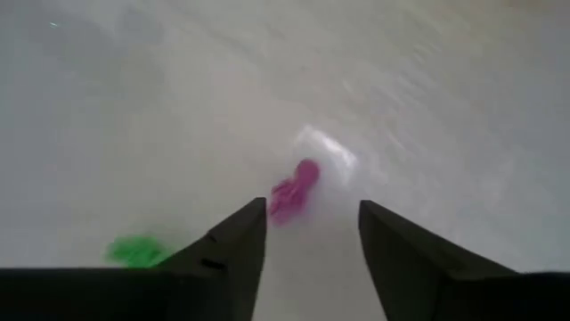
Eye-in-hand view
Q1. If a robot mixed up left and right and fetched what it thought was the left one of the green trinket near 134,250 and the purple trinket near 294,193 in this image, which would it bring, the green trinket near 134,250 or the purple trinket near 294,193?
A1. the purple trinket

Q2. From the camera's view, which of right or left makes the statement 'the purple trinket near 294,193 lies to the ___ of the green trinket near 134,250' true?
A2. right

